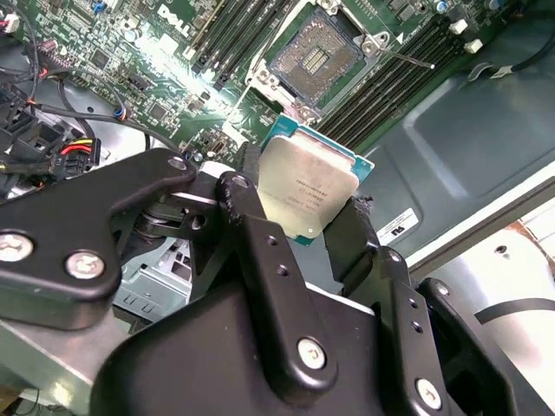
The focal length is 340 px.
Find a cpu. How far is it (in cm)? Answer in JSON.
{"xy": [308, 187], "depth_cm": 14.6}
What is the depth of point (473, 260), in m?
0.369
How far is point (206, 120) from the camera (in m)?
0.304
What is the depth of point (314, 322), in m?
0.068
